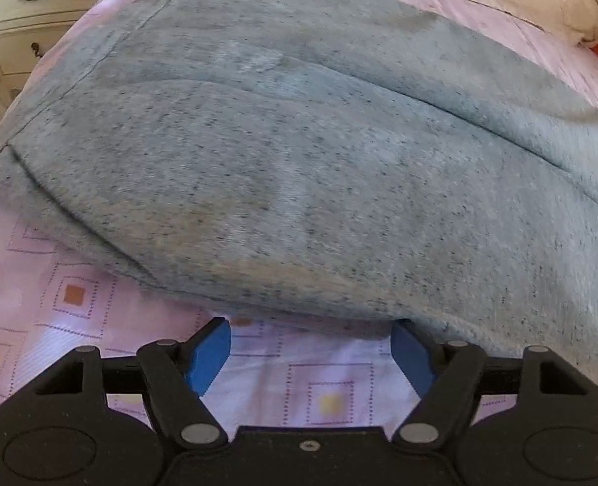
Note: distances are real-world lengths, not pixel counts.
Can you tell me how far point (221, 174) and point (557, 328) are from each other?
0.667 ft

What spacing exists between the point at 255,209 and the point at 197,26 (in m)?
0.169

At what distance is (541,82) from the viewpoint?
31.4cm

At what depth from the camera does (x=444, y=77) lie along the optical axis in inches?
9.38

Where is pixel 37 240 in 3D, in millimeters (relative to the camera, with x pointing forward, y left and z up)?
(162, 139, 1)

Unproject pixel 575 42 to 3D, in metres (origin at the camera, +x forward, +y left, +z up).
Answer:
(0.505, -0.550, 0.402)

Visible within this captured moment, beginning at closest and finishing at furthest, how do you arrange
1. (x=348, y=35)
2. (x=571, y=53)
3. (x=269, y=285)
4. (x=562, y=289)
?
(x=269, y=285), (x=562, y=289), (x=348, y=35), (x=571, y=53)

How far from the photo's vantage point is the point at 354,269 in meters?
0.167

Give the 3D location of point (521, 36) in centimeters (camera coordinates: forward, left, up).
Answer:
(41.4, -32.6, 30.5)

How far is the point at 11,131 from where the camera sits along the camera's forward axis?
170 millimetres

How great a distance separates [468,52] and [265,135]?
0.824ft

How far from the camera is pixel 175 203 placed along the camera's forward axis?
164mm

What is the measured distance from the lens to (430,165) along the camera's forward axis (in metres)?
0.212

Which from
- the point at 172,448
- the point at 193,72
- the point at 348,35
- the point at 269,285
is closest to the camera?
the point at 172,448

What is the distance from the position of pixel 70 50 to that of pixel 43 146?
0.105 meters

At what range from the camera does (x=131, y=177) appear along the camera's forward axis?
0.544 feet

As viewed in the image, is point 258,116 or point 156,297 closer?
point 156,297

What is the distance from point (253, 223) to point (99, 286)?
0.078m

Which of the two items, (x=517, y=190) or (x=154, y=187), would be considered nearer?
(x=154, y=187)

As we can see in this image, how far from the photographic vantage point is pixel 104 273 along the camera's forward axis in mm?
157

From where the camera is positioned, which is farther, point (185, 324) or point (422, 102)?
point (422, 102)

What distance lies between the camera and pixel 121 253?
14.6 cm

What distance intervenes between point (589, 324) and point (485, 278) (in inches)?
3.42
